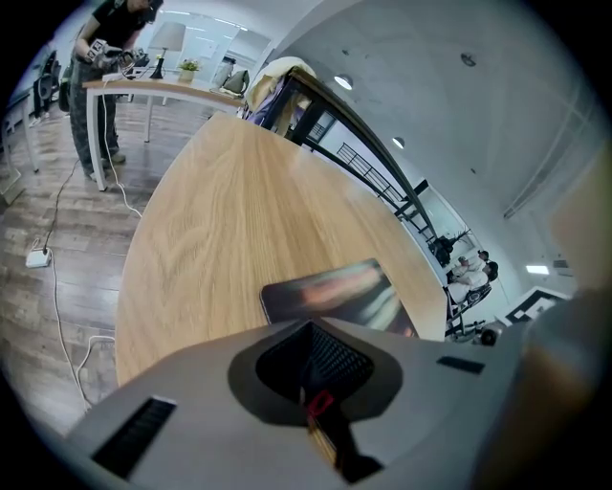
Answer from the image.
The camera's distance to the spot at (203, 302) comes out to 78 mm.
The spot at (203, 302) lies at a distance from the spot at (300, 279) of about 83 mm.
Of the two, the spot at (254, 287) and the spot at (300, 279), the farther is the spot at (300, 279).
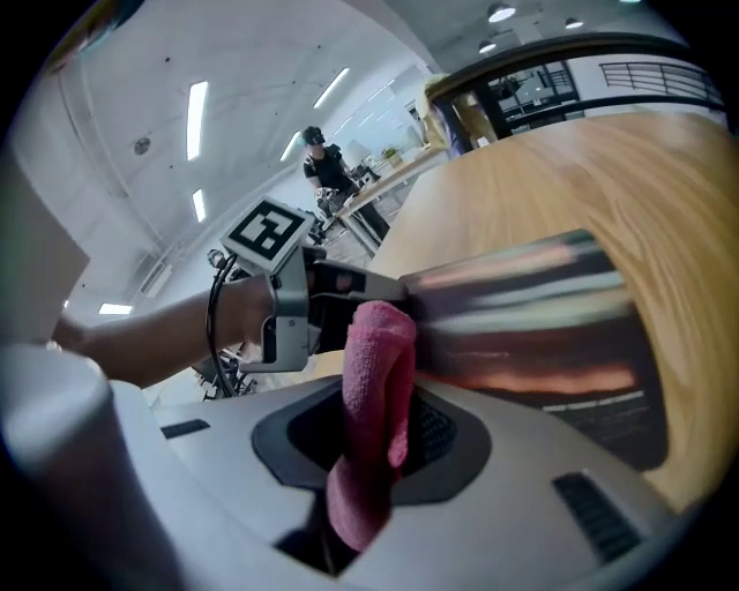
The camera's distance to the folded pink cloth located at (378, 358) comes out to 80 mm.
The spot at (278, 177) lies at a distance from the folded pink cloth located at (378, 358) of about 6475 mm.
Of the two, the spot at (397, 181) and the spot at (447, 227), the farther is the spot at (397, 181).
